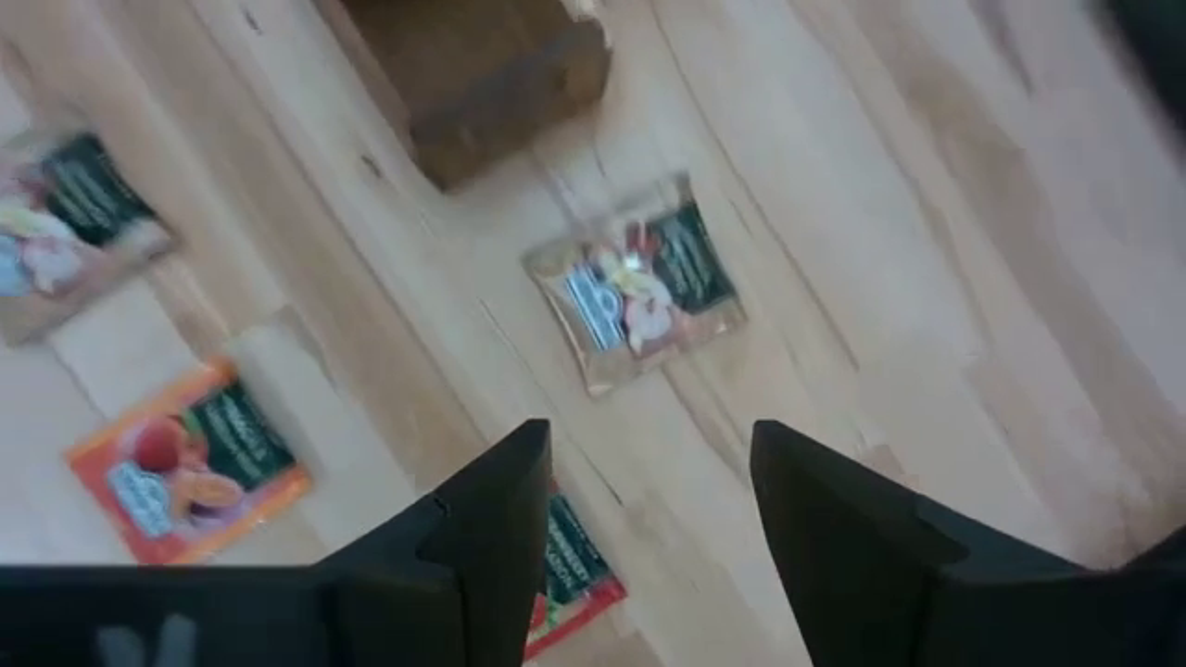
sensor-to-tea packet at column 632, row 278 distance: 10 in
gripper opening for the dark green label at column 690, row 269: 1 in
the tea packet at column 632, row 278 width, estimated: 3 in
